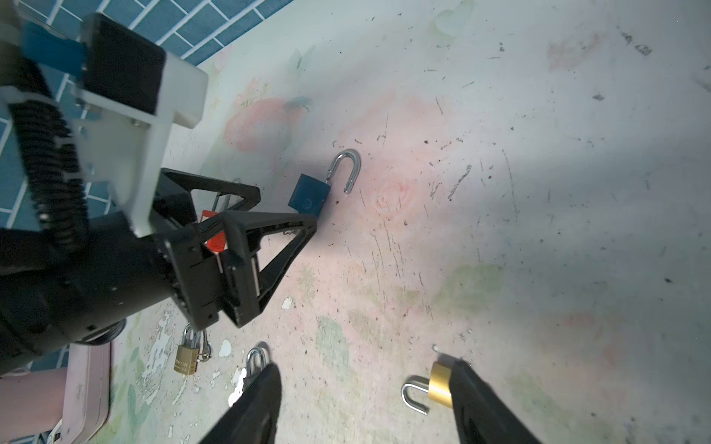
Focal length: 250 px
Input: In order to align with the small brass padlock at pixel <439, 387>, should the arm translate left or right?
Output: right
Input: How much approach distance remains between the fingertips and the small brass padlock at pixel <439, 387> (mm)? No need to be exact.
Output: 37 millimetres
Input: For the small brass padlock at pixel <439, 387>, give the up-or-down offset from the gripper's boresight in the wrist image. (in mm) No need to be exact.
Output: down by 63 millimetres
